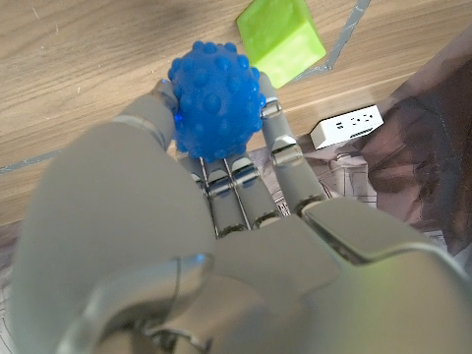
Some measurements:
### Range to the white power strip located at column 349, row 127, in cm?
approx. 51.1 cm

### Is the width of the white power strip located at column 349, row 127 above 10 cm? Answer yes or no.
no

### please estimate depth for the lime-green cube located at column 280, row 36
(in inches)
approx. 7.0 in

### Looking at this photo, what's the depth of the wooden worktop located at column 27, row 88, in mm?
approx. 218 mm

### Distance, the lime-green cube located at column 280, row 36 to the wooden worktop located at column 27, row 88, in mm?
approx. 244 mm

